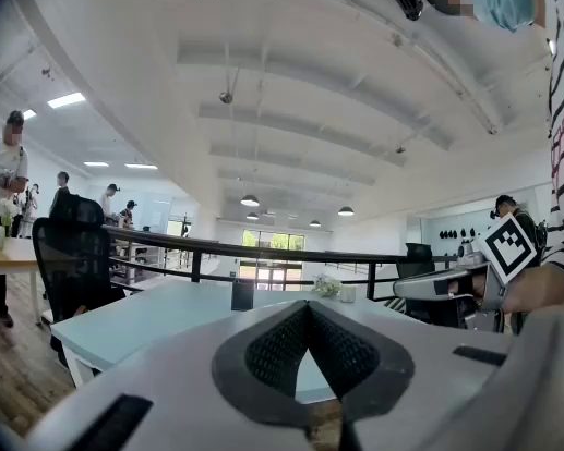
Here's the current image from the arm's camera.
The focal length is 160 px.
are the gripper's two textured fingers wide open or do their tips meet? tips meet or nearly meet
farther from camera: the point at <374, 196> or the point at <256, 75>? point at <374, 196>
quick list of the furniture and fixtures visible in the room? tables, office chairs, railing, hanging lamps
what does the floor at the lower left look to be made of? wood or wood-look planks
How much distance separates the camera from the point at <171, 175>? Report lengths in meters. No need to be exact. 3.2
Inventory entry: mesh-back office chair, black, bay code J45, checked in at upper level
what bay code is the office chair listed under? J45
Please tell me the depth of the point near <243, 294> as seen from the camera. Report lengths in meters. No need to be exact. 0.7
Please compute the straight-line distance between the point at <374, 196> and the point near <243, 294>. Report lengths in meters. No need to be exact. 6.1
